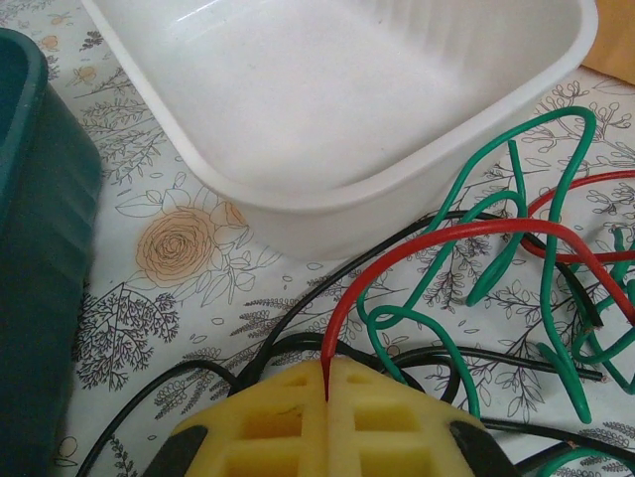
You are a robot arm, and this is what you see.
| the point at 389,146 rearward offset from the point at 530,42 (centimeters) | 3.3 |
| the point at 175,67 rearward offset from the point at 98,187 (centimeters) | 5.0 |
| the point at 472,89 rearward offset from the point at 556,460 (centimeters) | 8.5 |
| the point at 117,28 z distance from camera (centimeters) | 21.8 |
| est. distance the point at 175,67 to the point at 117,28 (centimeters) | 3.8 |
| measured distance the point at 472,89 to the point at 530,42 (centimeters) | 4.5 |
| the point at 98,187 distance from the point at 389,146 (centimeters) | 15.2 |
